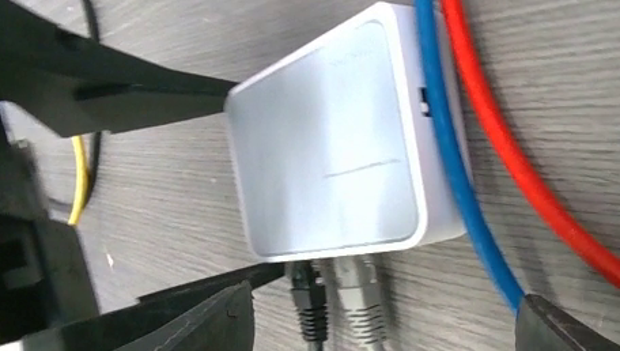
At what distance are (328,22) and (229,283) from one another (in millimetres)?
101

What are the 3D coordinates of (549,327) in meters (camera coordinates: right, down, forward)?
(0.046, 0.029, 0.107)

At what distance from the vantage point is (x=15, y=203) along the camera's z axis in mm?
186

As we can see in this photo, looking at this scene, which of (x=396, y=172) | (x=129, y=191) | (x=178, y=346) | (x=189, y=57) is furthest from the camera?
(x=129, y=191)

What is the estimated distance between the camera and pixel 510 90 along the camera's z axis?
159mm

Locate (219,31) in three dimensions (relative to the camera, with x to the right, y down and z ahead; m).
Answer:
(-0.041, -0.066, 0.289)

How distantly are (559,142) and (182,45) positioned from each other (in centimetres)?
22.5

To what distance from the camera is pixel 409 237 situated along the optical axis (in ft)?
0.537

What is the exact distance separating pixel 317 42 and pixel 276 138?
0.040 meters

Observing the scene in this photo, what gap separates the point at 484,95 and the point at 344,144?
46 millimetres

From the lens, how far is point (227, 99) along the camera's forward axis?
0.239 metres

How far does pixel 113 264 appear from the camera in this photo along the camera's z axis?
1.516 ft

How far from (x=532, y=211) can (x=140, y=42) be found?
0.920 ft

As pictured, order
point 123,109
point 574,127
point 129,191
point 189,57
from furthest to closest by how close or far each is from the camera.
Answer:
point 129,191, point 189,57, point 123,109, point 574,127

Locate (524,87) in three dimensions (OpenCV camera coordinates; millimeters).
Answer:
(58, -24, 155)

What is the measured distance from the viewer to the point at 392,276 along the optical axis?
20.4 cm

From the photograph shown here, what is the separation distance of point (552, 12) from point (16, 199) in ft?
0.527

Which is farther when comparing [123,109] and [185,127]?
[185,127]

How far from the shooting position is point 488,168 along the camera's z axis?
0.546 feet

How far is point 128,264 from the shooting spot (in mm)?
435

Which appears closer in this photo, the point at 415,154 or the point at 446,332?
the point at 415,154

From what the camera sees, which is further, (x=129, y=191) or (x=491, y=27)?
(x=129, y=191)

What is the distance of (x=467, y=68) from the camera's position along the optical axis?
0.532 feet
